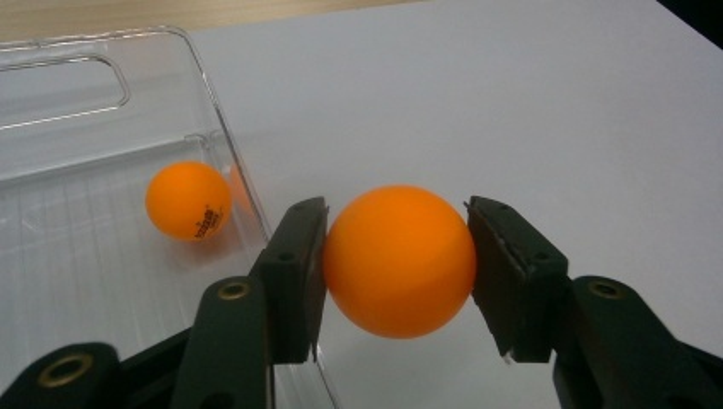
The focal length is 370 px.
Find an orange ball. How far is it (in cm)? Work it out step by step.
Location: (186, 193)
Edge pixels: (188, 162), (188, 239)
Apparent size = 239 - 162 = 77 px
Actual size ≈ 3.7 cm
Distance = focal length · actual size / apparent size = 370 · 3.7 / 77 = 17.8 cm
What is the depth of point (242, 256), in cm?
20.6
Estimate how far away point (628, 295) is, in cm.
6.5
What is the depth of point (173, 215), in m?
0.173
